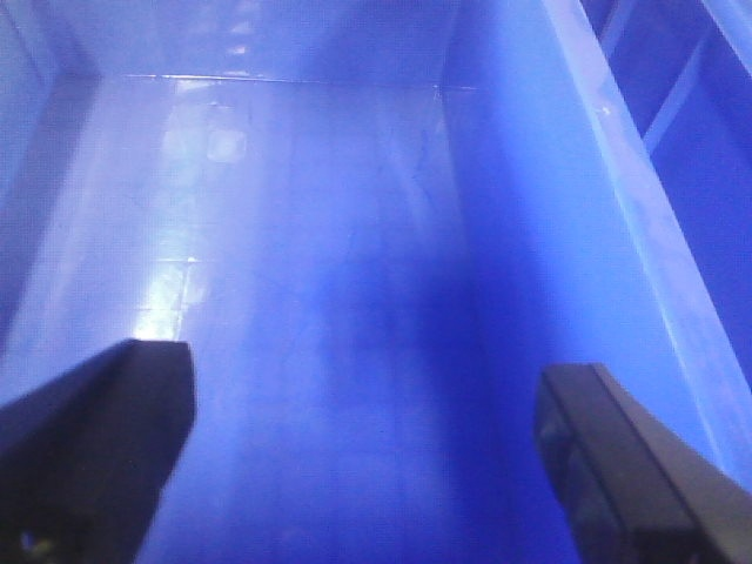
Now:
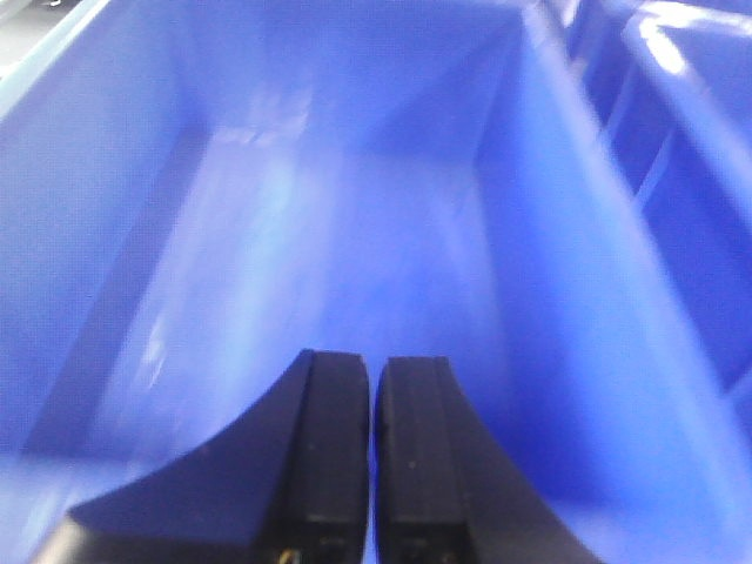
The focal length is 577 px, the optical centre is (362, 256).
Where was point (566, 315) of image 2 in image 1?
[570, 339]
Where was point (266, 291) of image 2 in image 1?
[178, 298]
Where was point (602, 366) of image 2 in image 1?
hidden
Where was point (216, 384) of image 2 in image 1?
hidden
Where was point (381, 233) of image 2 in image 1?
[326, 197]
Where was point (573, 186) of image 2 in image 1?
[576, 152]
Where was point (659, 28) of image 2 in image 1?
out of view
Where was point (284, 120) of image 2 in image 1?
[192, 50]
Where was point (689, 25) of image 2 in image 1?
out of view
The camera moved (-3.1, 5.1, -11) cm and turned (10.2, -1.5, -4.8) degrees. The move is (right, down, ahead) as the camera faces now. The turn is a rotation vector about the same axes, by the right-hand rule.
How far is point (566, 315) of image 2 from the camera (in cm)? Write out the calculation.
Same point in image 1: (570, 339)
Lens distortion: small
Without the rotation = (570, 339) rotated by (-10.2, 1.5, 4.8) degrees = (585, 468)
Disparity in y = 468 - 315 = 153 px
Pixels from centre = 468 - 256 = 212 px
Depth = (focal length × move down - pixels from centre × move ahead) / disparity = (577 × 5.1 - 212 × (-11)) / 153 = (2942.7 - (-2332)) / 153 = 5274.7 / 153 = 34.5 cm
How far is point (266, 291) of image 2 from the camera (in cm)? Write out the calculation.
Same point in image 1: (178, 298)
Lens distortion: small
Without the rotation = (178, 298) rotated by (-10.2, 1.5, 4.8) degrees = (183, 387)
Disparity in y = 387 - 291 = 96 px
Pixels from centre = 387 - 256 = 131 px
Depth = (focal length × move down - pixels from centre × move ahead) / disparity = (577 × 5.1 - 131 × (-11)) / 96 = (2942.7 - (-1441)) / 96 = 4383.7 / 96 = 45.7 cm
